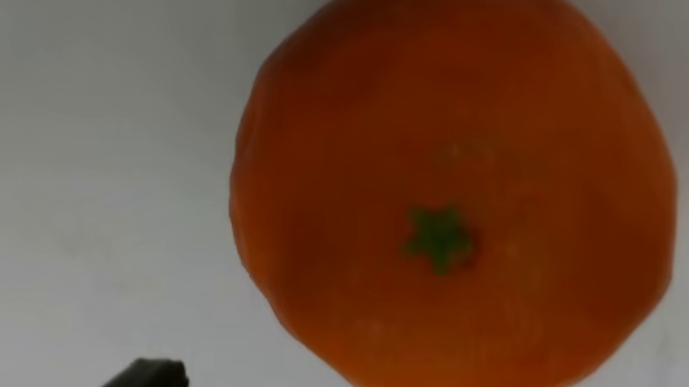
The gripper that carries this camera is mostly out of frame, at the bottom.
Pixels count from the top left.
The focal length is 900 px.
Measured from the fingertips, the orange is 3 centimeters away.
